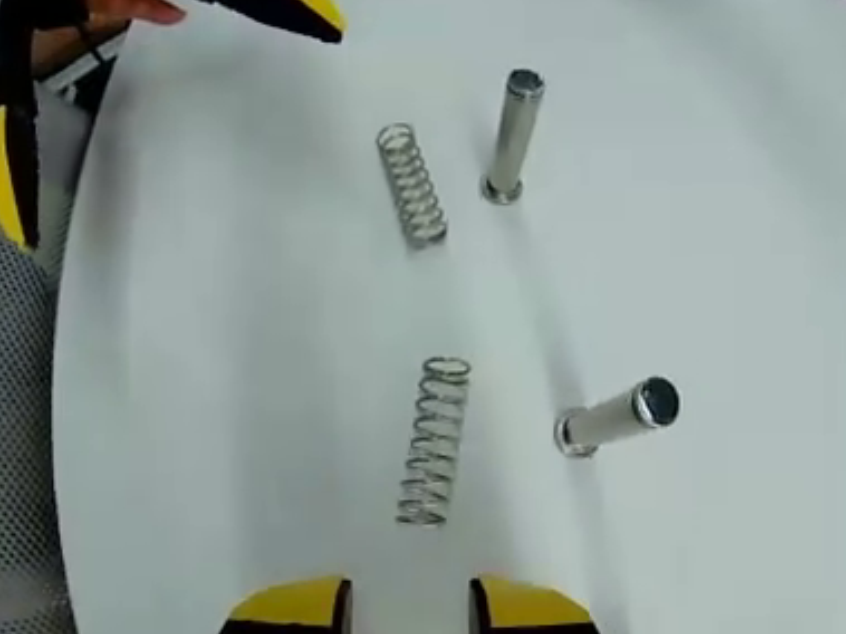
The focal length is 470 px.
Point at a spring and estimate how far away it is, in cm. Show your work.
Pixel: (436, 438)
Edge pixels: (419, 526), (449, 357)
Span in pixels = √((449 − 419)² + (526 − 357)²) = 172 px
True span ≈ 5.6 cm
Distance = focal length × true span ÷ span in pixels = 470 × 5.6 ÷ 172 = 15.3 cm
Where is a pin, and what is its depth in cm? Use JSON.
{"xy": [621, 416], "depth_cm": 10.4}
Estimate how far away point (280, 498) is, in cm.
14.8
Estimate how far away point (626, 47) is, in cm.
20.0
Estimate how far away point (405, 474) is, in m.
0.148
